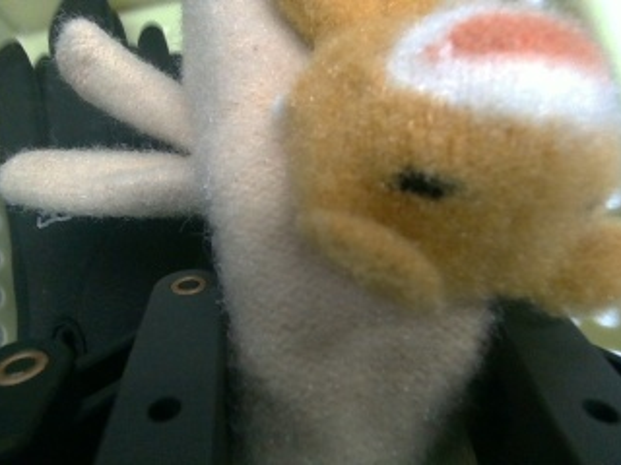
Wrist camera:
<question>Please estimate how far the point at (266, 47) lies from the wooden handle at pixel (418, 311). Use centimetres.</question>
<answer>I can't find the wooden handle in this picture.</answer>
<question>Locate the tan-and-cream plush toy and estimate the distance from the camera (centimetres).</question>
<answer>(354, 243), 6.1 centimetres</answer>
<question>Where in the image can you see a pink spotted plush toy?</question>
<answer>I can't tell, because I don't see any pink spotted plush toy.</answer>
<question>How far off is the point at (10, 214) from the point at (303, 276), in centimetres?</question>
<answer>15.7 centimetres</answer>
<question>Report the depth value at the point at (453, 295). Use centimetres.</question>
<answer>6.5 centimetres</answer>
